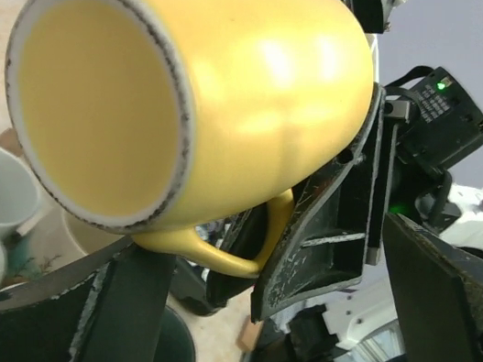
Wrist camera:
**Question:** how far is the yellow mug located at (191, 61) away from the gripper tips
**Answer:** 8.9 cm

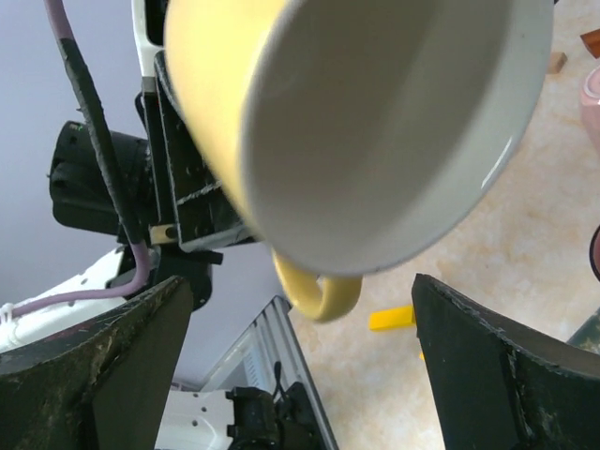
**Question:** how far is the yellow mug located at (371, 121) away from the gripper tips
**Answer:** 6.2 cm

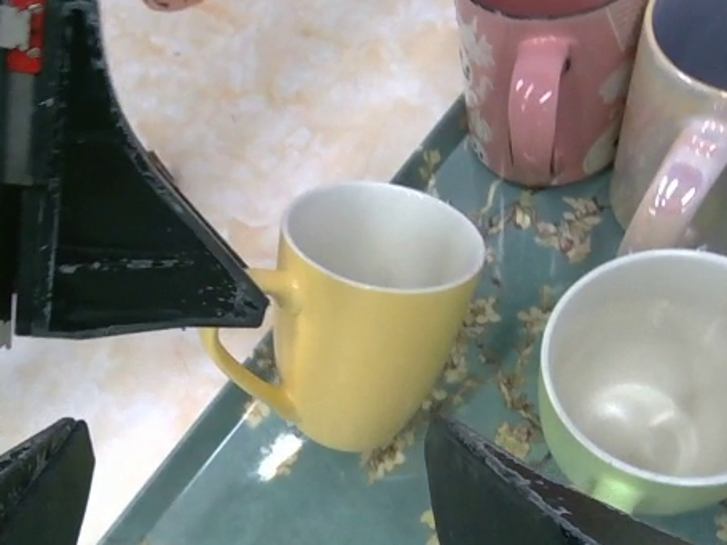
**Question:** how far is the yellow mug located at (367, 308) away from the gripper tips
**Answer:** 10.9 cm

